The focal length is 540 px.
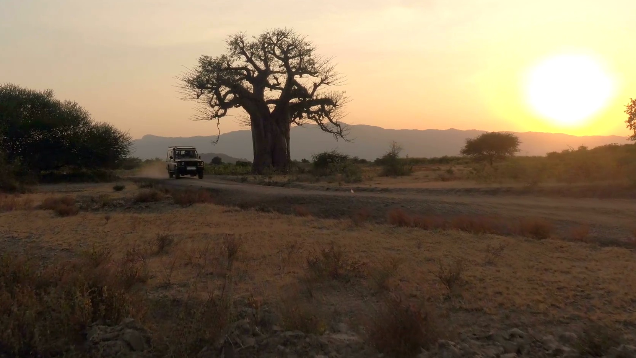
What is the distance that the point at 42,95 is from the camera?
38727mm

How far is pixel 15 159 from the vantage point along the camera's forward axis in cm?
3177

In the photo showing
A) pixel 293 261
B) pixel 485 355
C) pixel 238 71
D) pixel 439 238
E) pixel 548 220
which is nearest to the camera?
pixel 485 355

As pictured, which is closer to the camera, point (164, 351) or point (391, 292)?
point (164, 351)

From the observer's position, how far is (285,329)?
231 inches

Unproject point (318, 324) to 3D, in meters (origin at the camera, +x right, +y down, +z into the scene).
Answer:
(0.00, 1.61, 5.90)

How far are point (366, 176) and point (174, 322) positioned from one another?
93.3ft

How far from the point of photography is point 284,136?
39811mm

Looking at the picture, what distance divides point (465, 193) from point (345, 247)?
12.3 metres

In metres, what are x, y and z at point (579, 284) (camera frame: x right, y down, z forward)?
(3.51, 1.41, 7.14)

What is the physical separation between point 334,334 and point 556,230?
822 centimetres

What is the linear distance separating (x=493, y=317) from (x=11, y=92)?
1579 inches

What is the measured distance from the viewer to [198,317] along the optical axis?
19.7 feet

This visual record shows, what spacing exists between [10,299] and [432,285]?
5.26m

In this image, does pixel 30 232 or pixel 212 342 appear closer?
pixel 212 342

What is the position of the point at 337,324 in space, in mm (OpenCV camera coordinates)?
(225, 1672, 6141)

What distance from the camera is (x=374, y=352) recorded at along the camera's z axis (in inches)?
209

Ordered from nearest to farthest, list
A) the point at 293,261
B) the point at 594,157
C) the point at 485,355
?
1. the point at 485,355
2. the point at 293,261
3. the point at 594,157

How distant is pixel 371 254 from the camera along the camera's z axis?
369 inches

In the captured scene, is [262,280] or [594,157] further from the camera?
[594,157]

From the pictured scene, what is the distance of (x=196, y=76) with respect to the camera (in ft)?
124

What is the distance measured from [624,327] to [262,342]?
3864mm

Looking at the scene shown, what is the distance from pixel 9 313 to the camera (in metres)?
6.07
